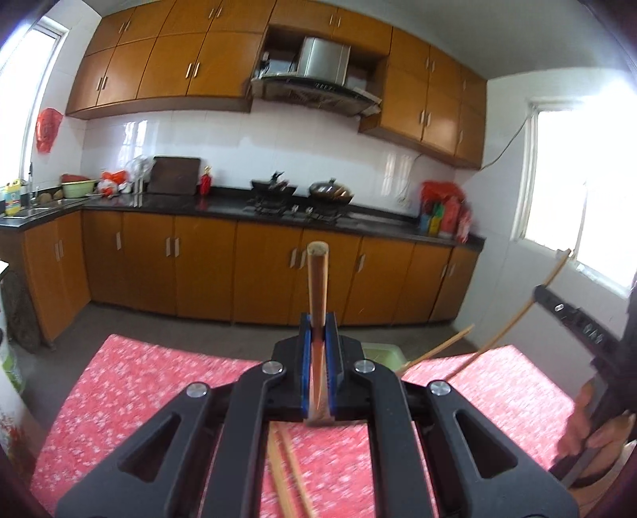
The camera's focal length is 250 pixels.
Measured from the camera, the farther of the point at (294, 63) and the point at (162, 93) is the point at (294, 63).
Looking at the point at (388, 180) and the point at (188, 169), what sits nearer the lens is the point at (188, 169).
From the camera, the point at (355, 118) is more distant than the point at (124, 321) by 55cm.
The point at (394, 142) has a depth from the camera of 184cm.
